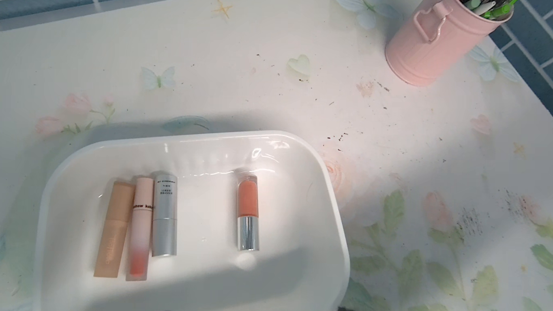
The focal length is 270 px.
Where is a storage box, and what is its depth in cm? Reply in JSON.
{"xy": [334, 212], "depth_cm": 25.5}
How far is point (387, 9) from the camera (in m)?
0.47
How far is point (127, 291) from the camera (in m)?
0.26
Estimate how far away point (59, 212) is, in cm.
22.6
